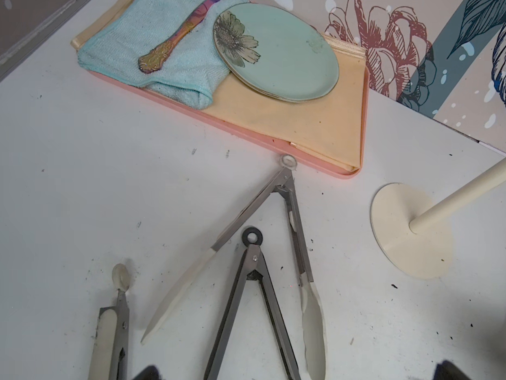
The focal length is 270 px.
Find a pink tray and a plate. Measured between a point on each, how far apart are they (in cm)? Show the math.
Pink tray: pixel (277, 144), depth ≈ 36.4 cm
Plate: pixel (272, 49), depth ≈ 43.6 cm
Offset in the image plane ≈ 16.1 cm
Depth offset = 43.6 − 36.4 = 7.2 cm
Total distance = √(offset in the image plane² + depth offset²) = √(16.1² + 7.2²) = 17.6 cm
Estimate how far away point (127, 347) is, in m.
0.23
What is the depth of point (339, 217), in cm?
36.5
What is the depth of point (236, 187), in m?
0.33
